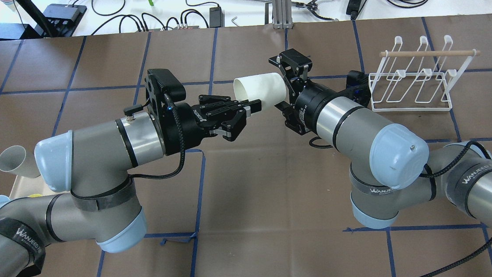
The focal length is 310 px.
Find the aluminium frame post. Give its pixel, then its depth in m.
(282, 17), 1.027 m
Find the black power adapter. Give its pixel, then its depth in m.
(216, 15), 1.216 m
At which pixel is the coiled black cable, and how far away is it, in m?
(403, 0), 1.208 m
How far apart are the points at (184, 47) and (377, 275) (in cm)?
92.8
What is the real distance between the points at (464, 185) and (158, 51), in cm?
101.0
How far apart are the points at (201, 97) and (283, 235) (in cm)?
41.3
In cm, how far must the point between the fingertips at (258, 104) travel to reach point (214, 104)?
8.2
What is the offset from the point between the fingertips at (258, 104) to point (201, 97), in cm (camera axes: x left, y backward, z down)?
10.2, 1.2, -0.9
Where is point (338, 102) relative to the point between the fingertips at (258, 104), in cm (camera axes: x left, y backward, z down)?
-12.6, 10.7, 1.5
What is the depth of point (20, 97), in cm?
101.4
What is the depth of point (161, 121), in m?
0.439
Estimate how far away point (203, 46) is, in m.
1.057
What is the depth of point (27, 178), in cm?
88.4
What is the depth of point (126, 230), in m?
0.465
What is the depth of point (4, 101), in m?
1.014
